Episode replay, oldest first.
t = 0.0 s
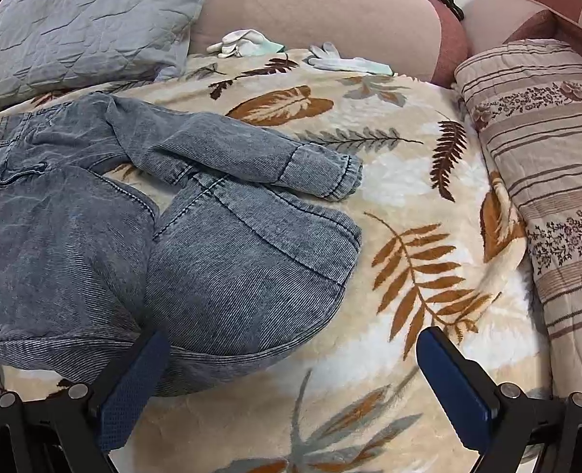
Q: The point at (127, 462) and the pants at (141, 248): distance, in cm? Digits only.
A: 16.4
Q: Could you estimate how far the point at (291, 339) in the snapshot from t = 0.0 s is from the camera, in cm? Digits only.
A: 18.3
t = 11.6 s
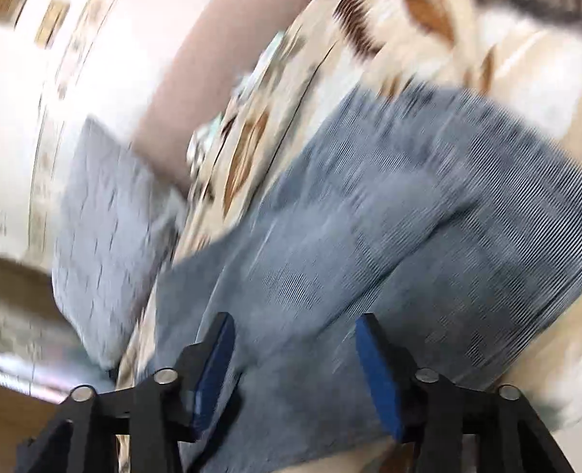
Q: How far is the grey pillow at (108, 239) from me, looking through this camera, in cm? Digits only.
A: 57.5
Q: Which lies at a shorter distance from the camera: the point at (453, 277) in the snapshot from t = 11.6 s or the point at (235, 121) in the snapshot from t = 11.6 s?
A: point at (453, 277) in the snapshot from t = 11.6 s
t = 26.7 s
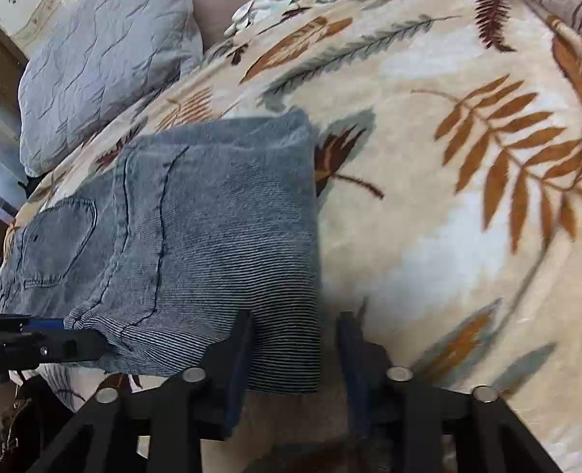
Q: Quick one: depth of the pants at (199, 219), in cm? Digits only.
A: 16.9
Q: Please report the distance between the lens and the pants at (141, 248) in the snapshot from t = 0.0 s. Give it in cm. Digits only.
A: 20.3
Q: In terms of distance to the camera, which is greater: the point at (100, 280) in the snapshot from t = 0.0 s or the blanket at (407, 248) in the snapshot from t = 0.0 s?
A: blanket at (407, 248) in the snapshot from t = 0.0 s
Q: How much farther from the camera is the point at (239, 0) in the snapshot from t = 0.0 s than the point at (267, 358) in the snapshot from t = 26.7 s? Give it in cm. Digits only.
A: 36.8
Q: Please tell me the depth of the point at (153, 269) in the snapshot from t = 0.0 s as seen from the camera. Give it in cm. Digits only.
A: 21.0
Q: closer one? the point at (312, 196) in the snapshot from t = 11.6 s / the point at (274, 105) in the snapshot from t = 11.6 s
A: point at (312, 196) in the snapshot from t = 11.6 s
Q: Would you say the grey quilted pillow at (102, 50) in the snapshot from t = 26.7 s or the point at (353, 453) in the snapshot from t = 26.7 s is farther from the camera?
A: grey quilted pillow at (102, 50) in the snapshot from t = 26.7 s
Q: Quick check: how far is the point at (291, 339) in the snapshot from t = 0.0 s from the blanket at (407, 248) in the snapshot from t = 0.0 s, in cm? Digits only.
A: 15.0
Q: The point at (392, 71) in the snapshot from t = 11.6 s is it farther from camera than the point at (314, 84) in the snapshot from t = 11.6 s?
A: No.
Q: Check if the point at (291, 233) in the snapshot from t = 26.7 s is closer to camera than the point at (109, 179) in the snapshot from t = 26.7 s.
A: Yes.
